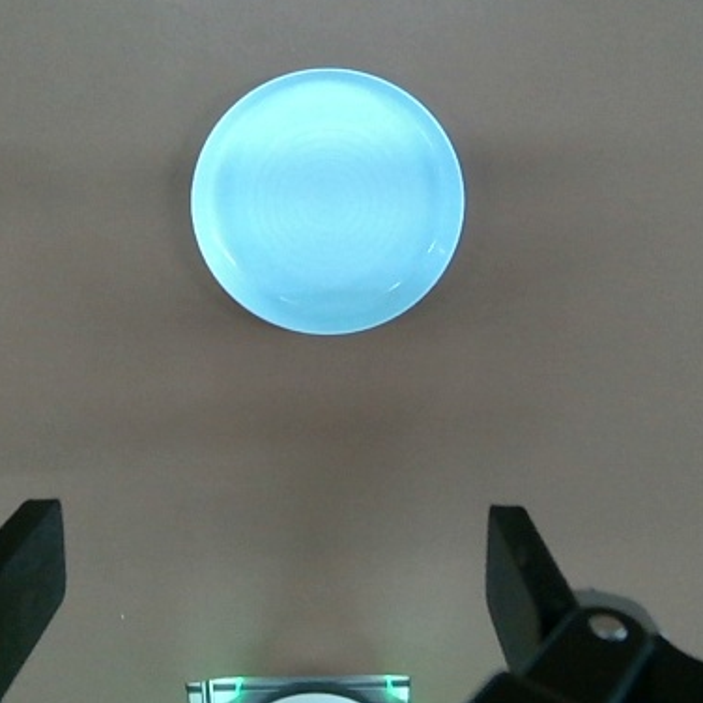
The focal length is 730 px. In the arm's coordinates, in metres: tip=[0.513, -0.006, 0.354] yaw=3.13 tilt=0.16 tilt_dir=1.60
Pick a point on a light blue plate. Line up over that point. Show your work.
Light blue plate: at (328, 180)
Where the gripper would land: (305, 208)
Error right in the image: about 0.015 m
Error up in the image: about 0.020 m
Image right, in the arm's axes = (cos(yaw), sin(yaw)) = (cos(3.13), sin(3.13)) = (-1.000, 0.012)
Image up, in the arm's axes = (-sin(yaw), cos(yaw)) = (-0.012, -1.000)
Move = error right * image right + error up * image up = 0.015 * (-1.000, 0.012) + 0.020 * (-0.012, -1.000) = (-0.015, -0.020) m
Target = tip + move = (0.513, -0.006) + (-0.015, -0.020) = (0.498, -0.026) m
Length of the move = sqrt((-0.015)^2 + (-0.020)^2) = 0.025 m
Lined up before the move (within 0.02 m)? 0.025 >= 0.02, so no
